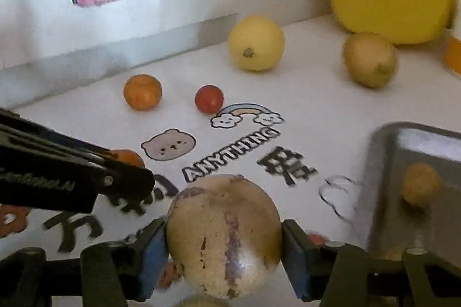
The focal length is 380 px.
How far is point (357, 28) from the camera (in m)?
0.447
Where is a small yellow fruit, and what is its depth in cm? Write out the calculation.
Location: (257, 39)
Opposite edges: (228, 43), (285, 43)
Size in pixels = 285 - 228 = 57 px
Physical size: about 5.5 cm
Distance from the camera = focal length * physical size / size in pixels = 380 * 5.5 / 57 = 36.7 cm
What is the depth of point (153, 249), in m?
0.111
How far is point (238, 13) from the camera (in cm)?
43.6
